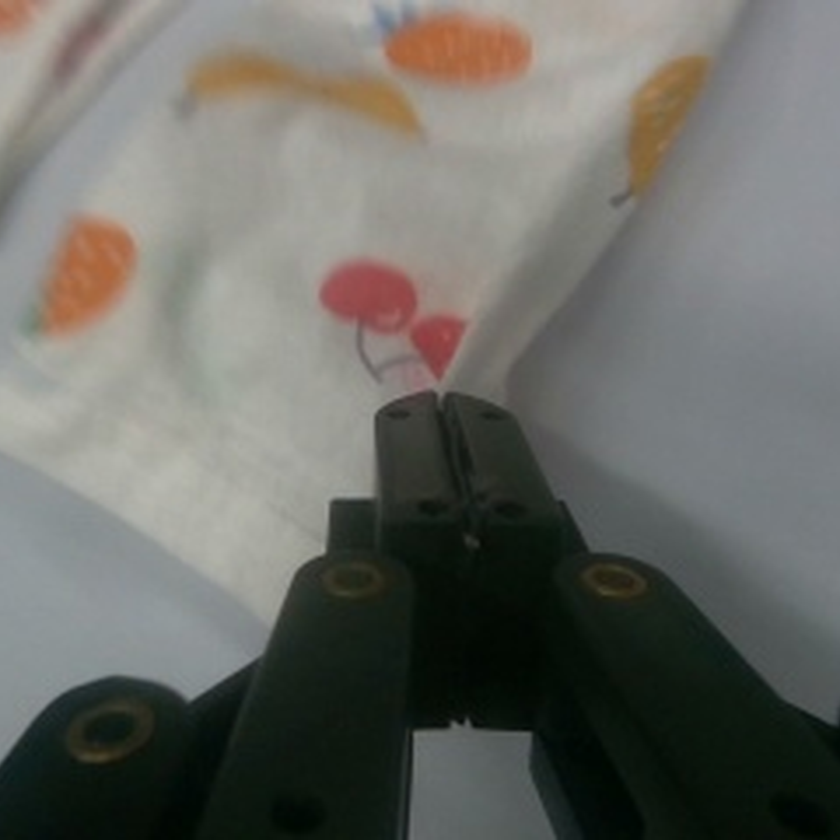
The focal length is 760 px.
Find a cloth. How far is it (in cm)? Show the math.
Pixel: (344, 222)
Edge pixels: (176, 88), (526, 337)
Span in pixels = sqrt((526 - 176)^2 + (337 - 88)^2) = 430 px
Physical span: about 7.9 cm
Distance = focal length * physical span / span in pixels = 760 * 7.9 / 430 = 14.0 cm
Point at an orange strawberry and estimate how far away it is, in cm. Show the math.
Pixel: (453, 47)
Edge pixels: (386, 47), (530, 47)
Span in pixels = 530 - 386 = 144 px
Physical span: about 3.0 cm
Distance = focal length * physical span / span in pixels = 760 * 3.0 / 144 = 15.8 cm
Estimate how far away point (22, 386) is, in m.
0.140
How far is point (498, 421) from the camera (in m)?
0.097
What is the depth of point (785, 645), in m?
0.122
